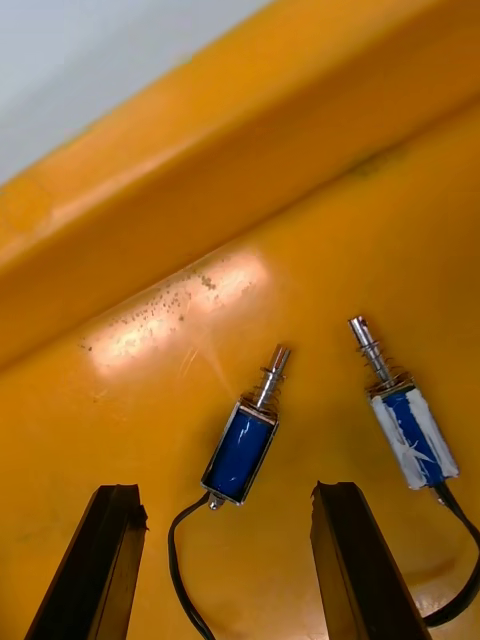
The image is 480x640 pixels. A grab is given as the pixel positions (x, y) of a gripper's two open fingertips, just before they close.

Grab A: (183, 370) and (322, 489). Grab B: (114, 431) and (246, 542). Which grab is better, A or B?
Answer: A

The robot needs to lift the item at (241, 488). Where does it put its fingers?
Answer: [[199, 407], [301, 459]]

